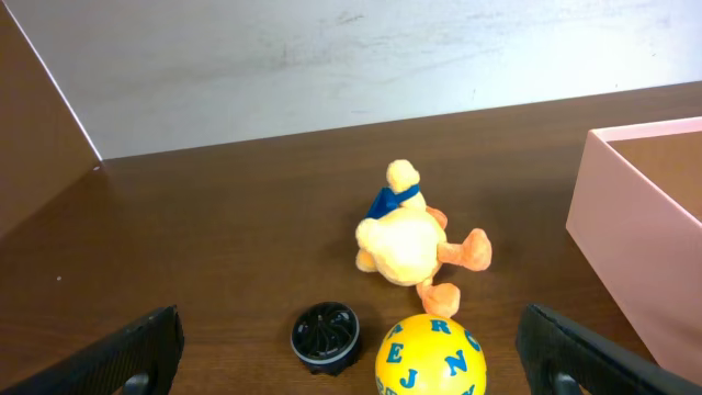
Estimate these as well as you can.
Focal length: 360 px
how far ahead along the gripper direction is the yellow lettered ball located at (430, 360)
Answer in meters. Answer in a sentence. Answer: The fingertips would draw level with the yellow lettered ball located at (430, 360) after a forward move of 0.073m.
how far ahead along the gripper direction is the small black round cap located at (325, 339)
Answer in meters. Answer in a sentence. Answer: The fingertips would draw level with the small black round cap located at (325, 339) after a forward move of 0.116m.
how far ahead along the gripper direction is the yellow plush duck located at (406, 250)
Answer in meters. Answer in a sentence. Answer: The fingertips would draw level with the yellow plush duck located at (406, 250) after a forward move of 0.168m.
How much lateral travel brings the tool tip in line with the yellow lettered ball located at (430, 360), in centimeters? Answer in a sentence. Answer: To line the gripper up with the yellow lettered ball located at (430, 360), it needs to move 4.6cm right.
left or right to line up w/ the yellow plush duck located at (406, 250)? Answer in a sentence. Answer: Relative to my fingers, the yellow plush duck located at (406, 250) is on my right.
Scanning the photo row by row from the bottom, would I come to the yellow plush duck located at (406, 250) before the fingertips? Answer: No.
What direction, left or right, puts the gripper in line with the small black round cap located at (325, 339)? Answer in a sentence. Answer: To reach the small black round cap located at (325, 339), the hand has to go left.
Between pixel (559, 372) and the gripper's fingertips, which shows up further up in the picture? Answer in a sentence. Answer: The gripper's fingertips are further up in the picture.
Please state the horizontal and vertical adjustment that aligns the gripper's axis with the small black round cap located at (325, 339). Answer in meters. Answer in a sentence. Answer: In gripper coordinates, pointing the fingers straight at the small black round cap located at (325, 339) calls for a shift of 0.019m left and 0.134m down.
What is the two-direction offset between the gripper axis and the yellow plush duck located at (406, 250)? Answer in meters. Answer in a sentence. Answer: In the end effector's frame, pointing the fingers straight at the yellow plush duck located at (406, 250) calls for a shift of 0.044m right and 0.091m down.
